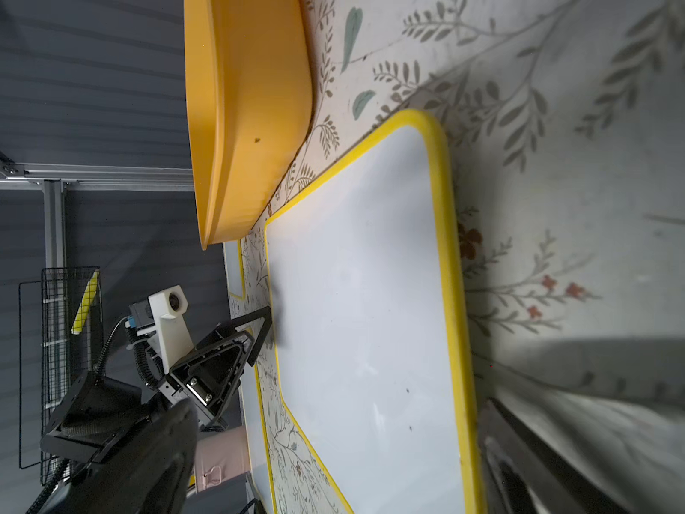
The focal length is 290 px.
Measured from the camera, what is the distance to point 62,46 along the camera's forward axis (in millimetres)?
391

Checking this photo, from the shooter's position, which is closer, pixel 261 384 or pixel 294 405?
pixel 294 405

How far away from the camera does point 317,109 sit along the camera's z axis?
0.214m

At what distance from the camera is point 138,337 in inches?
12.34

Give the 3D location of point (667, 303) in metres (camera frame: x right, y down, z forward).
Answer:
(0.075, 0.010, 0.067)

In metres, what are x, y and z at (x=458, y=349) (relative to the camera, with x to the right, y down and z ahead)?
(0.044, 0.033, 0.111)

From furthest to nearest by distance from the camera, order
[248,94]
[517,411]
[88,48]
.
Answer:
[88,48] > [248,94] > [517,411]

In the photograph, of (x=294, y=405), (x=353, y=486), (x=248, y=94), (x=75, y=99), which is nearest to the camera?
(x=248, y=94)

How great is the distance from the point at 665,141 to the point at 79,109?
0.722 meters

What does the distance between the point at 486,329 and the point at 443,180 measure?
5.5 cm

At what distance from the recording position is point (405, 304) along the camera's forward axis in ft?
0.451

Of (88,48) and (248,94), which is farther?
(88,48)

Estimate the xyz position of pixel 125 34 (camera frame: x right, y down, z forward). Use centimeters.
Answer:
(-30.0, -28.8, 39.0)

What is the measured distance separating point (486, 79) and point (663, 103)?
1.91 inches

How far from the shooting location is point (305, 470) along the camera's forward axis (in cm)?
31.4

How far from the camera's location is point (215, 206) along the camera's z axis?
11.71 inches

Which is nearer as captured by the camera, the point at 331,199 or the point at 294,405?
the point at 331,199

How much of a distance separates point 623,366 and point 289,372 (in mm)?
299

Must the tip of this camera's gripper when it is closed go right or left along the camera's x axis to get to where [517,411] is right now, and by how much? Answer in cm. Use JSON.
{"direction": "right", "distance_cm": 6.1}

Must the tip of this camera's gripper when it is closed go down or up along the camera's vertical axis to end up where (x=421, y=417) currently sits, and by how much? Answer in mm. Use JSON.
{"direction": "down", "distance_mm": 20}

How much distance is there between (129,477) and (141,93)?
608mm

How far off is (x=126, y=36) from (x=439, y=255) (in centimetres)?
52.5

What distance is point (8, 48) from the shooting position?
378mm

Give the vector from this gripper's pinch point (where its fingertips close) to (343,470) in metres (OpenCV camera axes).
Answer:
(0.001, 0.101, 0.124)

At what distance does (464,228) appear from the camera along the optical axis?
0.370 feet

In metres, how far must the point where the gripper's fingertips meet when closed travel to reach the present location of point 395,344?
0.057

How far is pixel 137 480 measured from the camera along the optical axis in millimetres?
73
